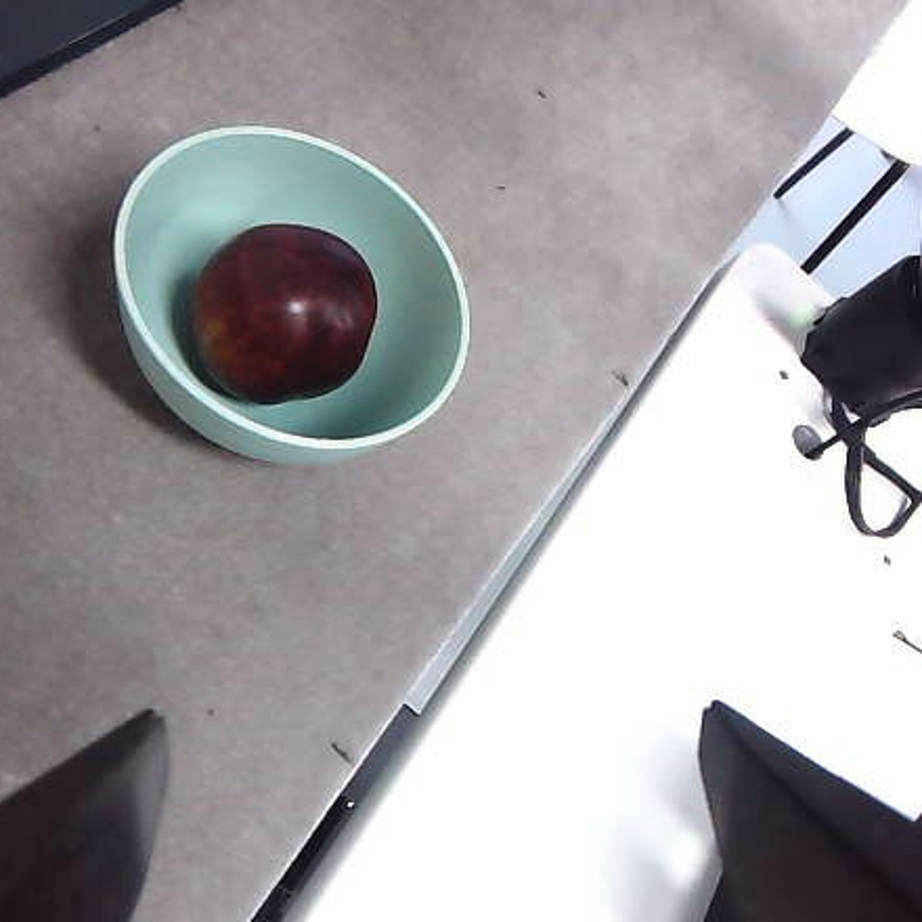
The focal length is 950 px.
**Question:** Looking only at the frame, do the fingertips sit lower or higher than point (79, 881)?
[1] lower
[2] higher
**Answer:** 2

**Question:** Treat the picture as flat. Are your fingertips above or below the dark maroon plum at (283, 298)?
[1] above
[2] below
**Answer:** 2

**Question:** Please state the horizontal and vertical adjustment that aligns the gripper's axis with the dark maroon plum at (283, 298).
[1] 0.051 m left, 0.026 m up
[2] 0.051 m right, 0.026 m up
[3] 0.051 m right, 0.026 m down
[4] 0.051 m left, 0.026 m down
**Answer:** 1

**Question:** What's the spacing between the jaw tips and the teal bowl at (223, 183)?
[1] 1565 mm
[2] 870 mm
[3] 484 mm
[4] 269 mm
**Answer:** 4

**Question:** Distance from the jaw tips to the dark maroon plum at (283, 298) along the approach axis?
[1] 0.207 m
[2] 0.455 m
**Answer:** 1

